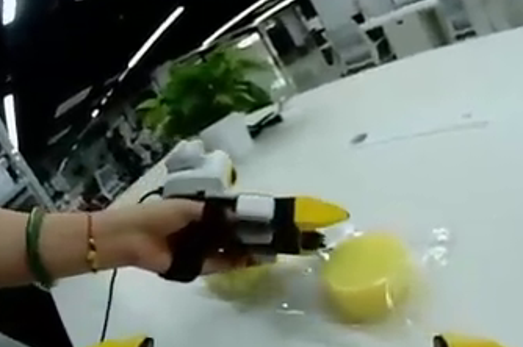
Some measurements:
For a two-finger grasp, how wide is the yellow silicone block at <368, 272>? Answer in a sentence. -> For the yellow silicone block at <368, 272>, the width is 74 mm.
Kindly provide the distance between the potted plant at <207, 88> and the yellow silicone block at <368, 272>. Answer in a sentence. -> The estimated distance from the yellow silicone block at <368, 272> to the potted plant at <207, 88> is 717 mm.
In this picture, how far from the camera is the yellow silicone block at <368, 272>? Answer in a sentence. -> The depth of the yellow silicone block at <368, 272> is 255 mm.
